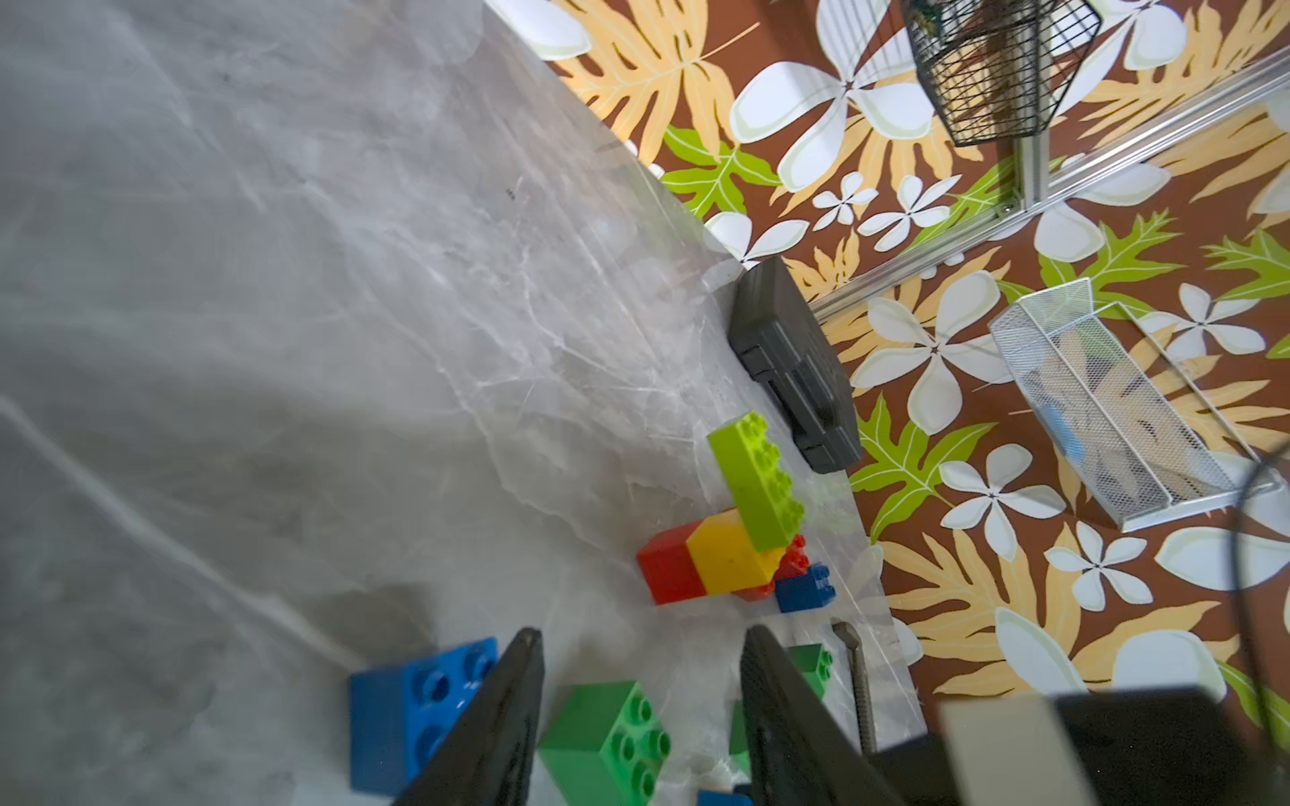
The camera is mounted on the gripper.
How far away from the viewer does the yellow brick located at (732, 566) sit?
0.25 metres.
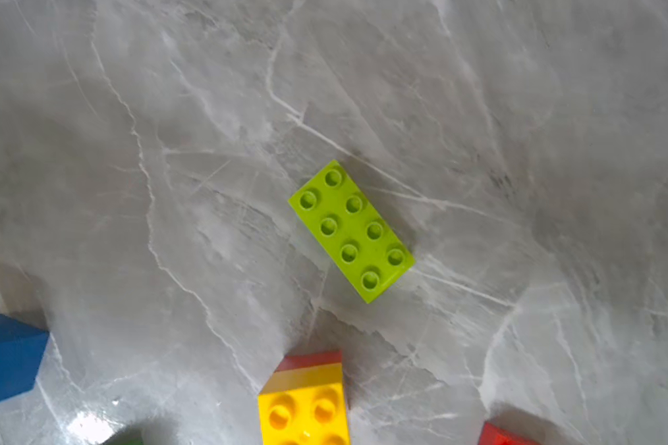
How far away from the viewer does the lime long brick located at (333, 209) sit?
0.22 metres.
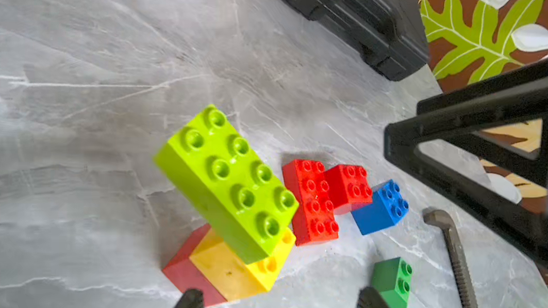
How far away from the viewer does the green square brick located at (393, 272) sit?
0.30 metres.
